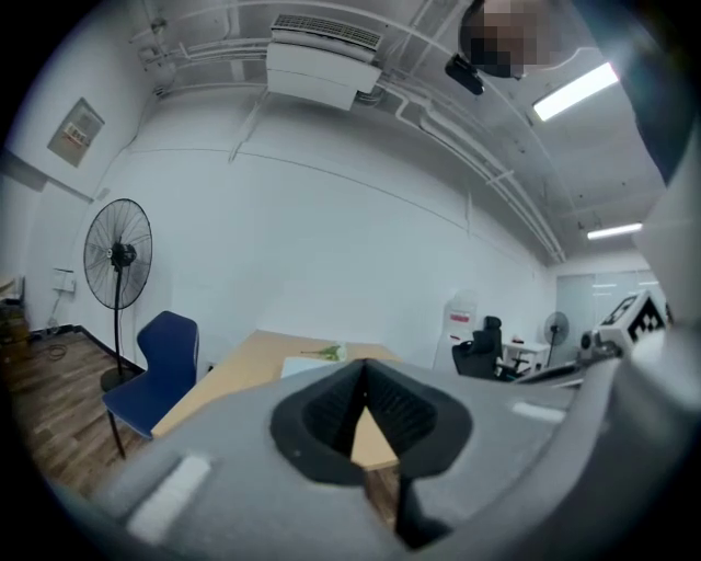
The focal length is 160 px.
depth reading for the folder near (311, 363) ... 62.1 cm
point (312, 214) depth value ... 118.5 cm
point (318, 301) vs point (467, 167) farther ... Point (467, 167)
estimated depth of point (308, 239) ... 116.6 cm
